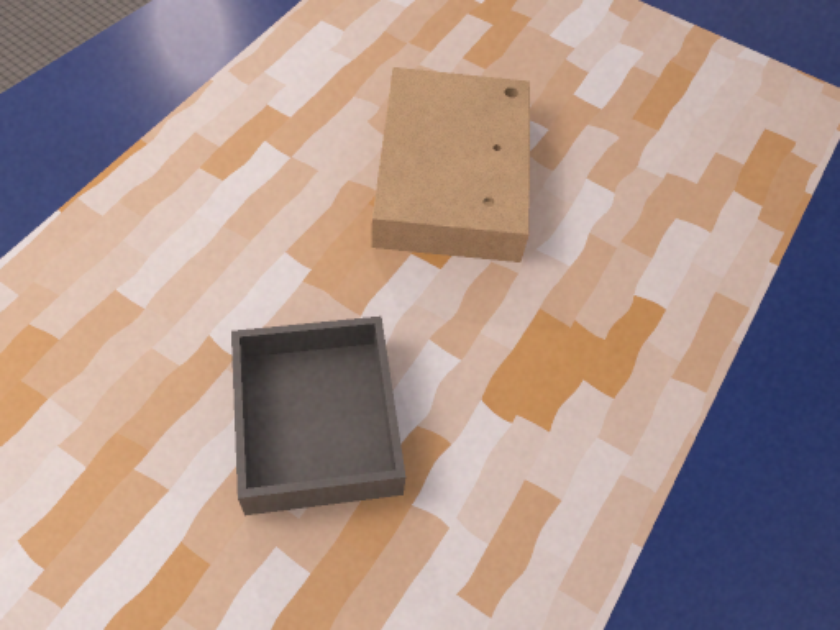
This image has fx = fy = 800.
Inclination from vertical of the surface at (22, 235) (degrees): 87
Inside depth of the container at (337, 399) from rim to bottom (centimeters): 2
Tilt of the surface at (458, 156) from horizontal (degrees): 0
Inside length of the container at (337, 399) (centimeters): 8
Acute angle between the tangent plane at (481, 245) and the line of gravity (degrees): 0
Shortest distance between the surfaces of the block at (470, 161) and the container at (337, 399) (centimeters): 6
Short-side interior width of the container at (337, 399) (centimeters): 7
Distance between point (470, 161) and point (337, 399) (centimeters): 16
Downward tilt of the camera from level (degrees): 59
